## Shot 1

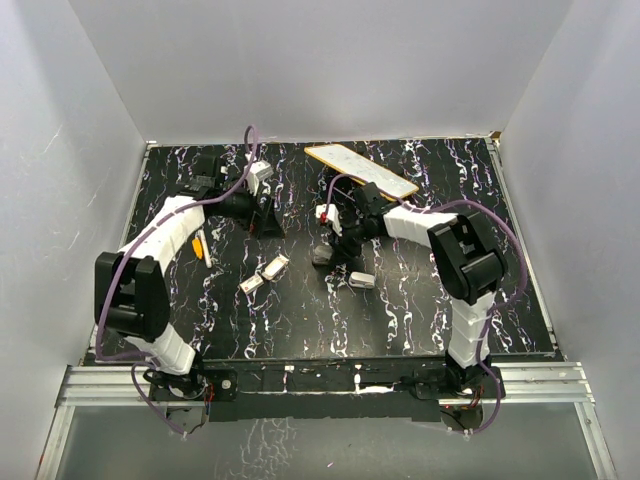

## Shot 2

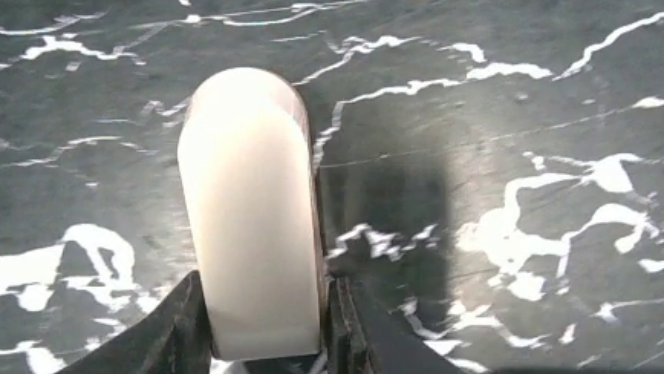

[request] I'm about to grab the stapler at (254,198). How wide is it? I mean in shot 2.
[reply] Around 2.3 centimetres, I'd say.
